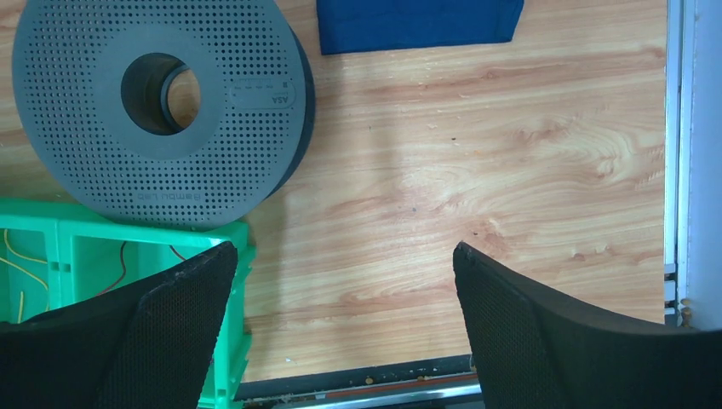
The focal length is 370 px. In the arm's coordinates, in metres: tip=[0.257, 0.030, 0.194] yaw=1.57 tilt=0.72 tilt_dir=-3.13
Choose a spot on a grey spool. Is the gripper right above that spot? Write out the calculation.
Grey spool: at (157, 174)
Spot straight below the gripper: (355, 195)
Gap right in the image ~ -0.138 m
Gap up in the image ~ 0.024 m
Image right, in the arm's axes = (cos(yaw), sin(yaw)) = (cos(1.57), sin(1.57)) = (0.001, 1.000)
Image up, in the arm's axes = (-sin(yaw), cos(yaw)) = (-1.000, 0.001)
Move = gap right * image right + gap up * image up = -0.138 * (0.001, 1.000) + 0.024 * (-1.000, 0.001) = (-0.024, -0.138) m
Goal = tip + move = (0.257, 0.030) + (-0.024, -0.138) = (0.233, -0.108) m
Length of the move = sqrt((-0.024)**2 + (-0.138)**2) = 0.140 m
Lined up (within 0.02 m)? 0.140 >= 0.02, so no
